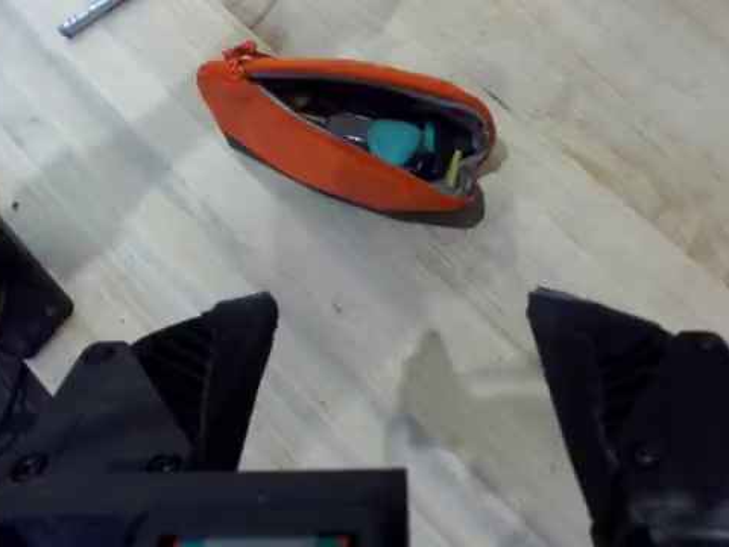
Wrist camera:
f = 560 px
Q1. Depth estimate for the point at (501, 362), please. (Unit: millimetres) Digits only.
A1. 417

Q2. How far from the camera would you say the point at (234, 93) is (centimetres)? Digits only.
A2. 41.0

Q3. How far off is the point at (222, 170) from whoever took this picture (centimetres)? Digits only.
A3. 49.1

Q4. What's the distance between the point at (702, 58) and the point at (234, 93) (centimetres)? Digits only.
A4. 34.8

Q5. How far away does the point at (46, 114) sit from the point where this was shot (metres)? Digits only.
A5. 0.543

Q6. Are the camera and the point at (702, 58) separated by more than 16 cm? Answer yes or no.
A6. yes

